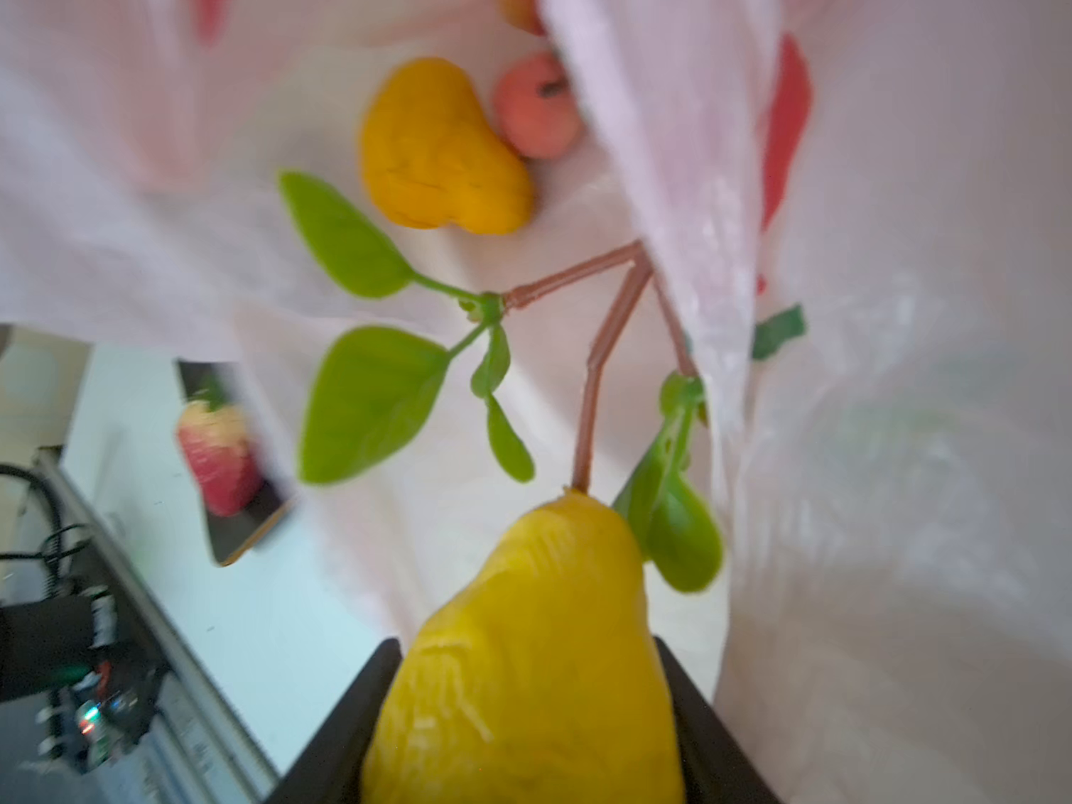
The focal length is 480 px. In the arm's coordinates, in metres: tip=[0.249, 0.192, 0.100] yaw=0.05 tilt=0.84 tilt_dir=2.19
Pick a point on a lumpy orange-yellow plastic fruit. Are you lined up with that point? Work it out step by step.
Lumpy orange-yellow plastic fruit: at (444, 146)
Where the gripper would land if lowered straight down: (649, 587)
Offset right in the image ≈ -0.061 m
Offset up in the image ≈ 0.164 m
Image right, in the arm's axes = (cos(yaw), sin(yaw)) = (cos(0.05), sin(0.05)) = (0.999, 0.050)
Image up, in the arm's axes = (-sin(yaw), cos(yaw)) = (-0.050, 0.999)
Move = offset right × image right + offset up × image up = -0.061 × (0.999, 0.050) + 0.164 × (-0.050, 0.999) = (-0.069, 0.161) m
Goal = tip + move = (0.249, 0.192) + (-0.069, 0.161) = (0.180, 0.353) m
Length of the move = √((-0.069)² + 0.161²) = 0.175 m
Lined up (within 0.02 m)? 0.175 ≥ 0.02, so no
